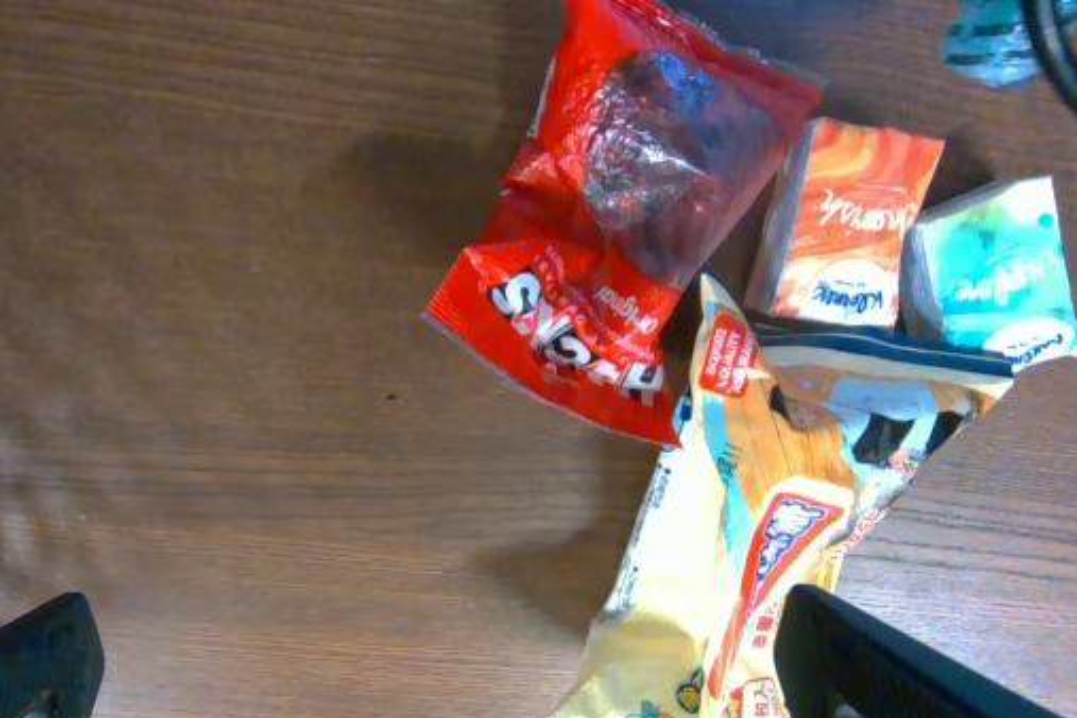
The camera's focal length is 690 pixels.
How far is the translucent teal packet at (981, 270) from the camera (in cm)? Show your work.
True size ≈ 6.3 cm
Edges: (967, 196), (998, 352)
Size in the image = √((998 - 967)² + (352 - 196)²) = 159 px
Distance from the camera = focal length × true size / size in the image = 690 × 6.3 / 159 = 27.3 cm
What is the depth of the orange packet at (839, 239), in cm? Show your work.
True size ≈ 7.1 cm
Edges: (818, 319), (869, 128)
Size in the image = √((869 - 818)² + (319 - 128)²) = 198 px
Distance from the camera = focal length × true size / size in the image = 690 × 7.1 / 198 = 24.7 cm
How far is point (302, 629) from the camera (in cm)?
31.5
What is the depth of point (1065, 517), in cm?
31.7
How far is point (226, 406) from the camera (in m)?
0.295
